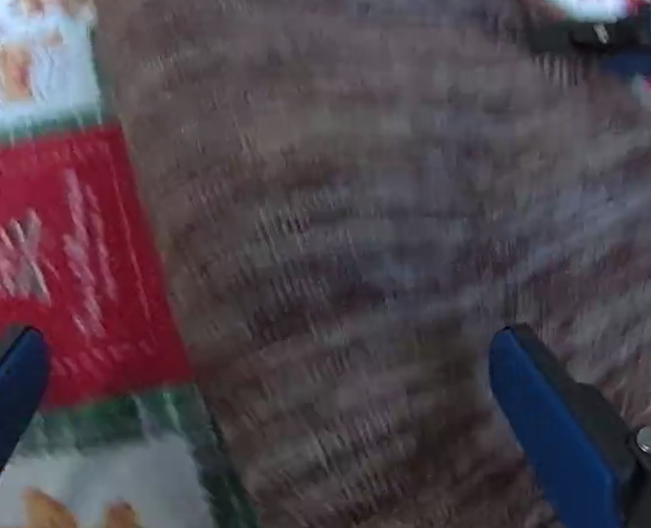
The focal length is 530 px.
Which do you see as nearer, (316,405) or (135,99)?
(316,405)

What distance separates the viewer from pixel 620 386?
0.439 feet

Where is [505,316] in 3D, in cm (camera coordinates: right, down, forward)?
(4.7, 1.5, 13.2)

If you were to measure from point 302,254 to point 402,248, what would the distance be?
0.086ft

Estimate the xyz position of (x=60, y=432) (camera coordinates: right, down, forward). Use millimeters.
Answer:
(-60, 42, 109)

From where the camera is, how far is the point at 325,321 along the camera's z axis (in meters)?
0.105

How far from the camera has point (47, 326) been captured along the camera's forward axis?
0.126 m

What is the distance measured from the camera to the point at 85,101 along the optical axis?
17.4cm

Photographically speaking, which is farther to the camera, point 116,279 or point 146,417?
point 116,279

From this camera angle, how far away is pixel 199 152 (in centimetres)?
11.8

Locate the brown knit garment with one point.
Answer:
(369, 150)

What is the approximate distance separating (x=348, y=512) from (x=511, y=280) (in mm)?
78

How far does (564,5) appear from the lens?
307 millimetres

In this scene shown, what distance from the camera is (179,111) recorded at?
12.5 cm

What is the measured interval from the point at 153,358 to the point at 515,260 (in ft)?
0.331

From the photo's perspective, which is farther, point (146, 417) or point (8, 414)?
point (146, 417)

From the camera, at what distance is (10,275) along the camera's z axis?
5.17 inches
